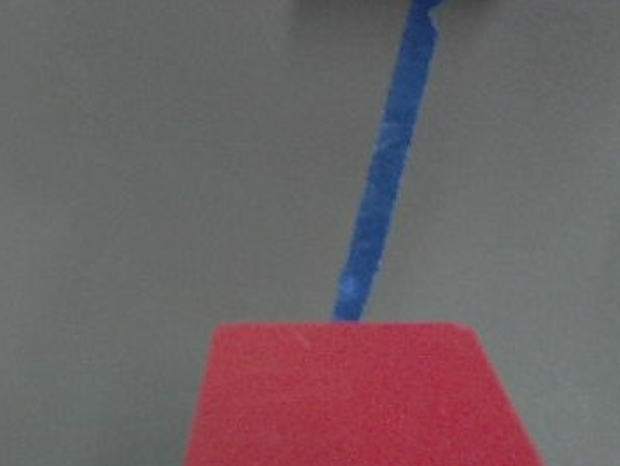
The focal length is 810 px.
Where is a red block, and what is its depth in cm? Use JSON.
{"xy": [340, 431], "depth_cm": 11.8}
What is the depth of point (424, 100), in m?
0.217
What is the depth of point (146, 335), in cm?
22.6
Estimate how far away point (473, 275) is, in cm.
21.8
